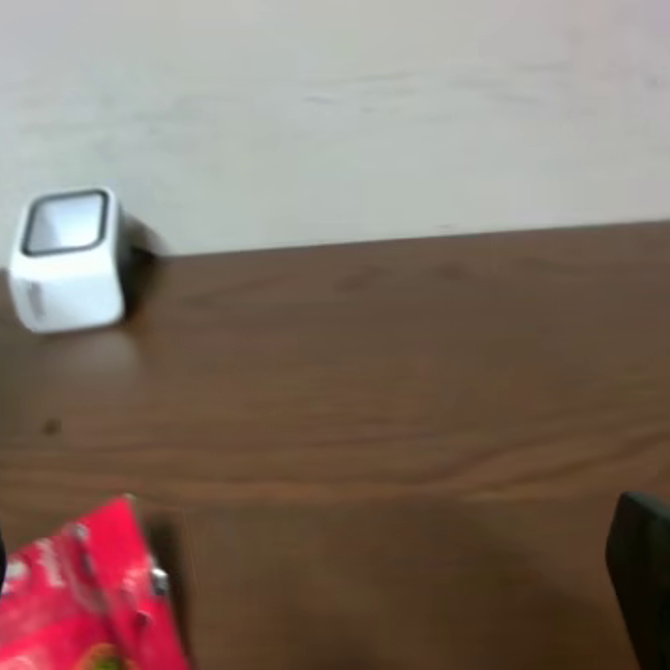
How far would the fingers have to move in a straight line to touch the red snack bag @ x=82, y=620? Reply in plain English. -> Around 174 mm, I'd say.
